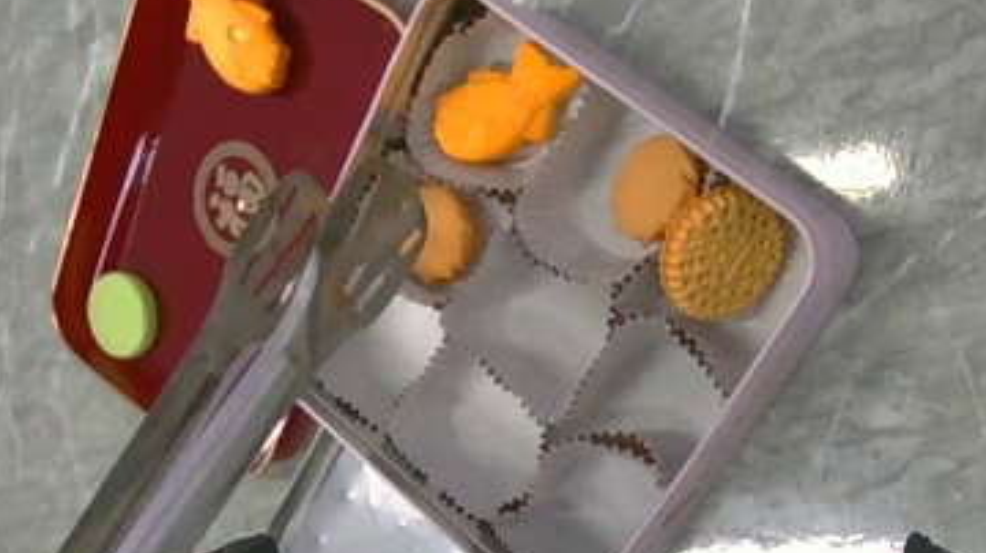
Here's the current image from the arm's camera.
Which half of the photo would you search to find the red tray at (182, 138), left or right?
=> Left.
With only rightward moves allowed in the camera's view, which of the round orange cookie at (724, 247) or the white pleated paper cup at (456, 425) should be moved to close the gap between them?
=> The white pleated paper cup.
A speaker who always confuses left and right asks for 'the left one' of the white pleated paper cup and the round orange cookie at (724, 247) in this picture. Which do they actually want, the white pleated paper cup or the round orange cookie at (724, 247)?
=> The round orange cookie.
